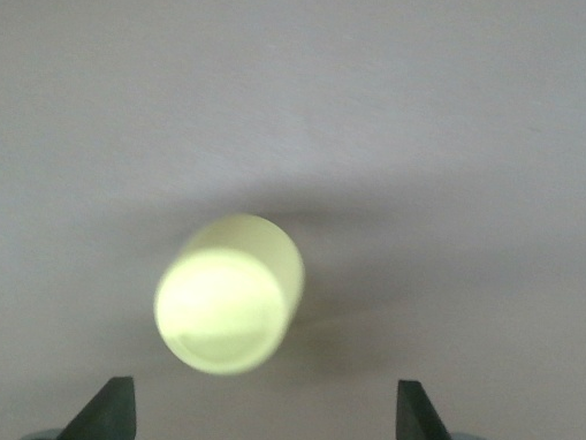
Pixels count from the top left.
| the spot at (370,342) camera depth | 277 mm |
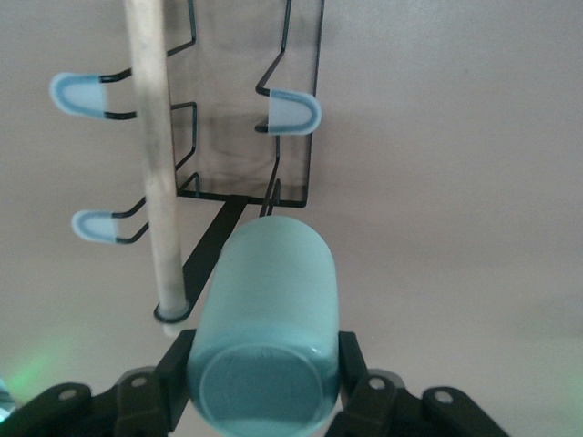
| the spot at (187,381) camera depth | 127 mm |
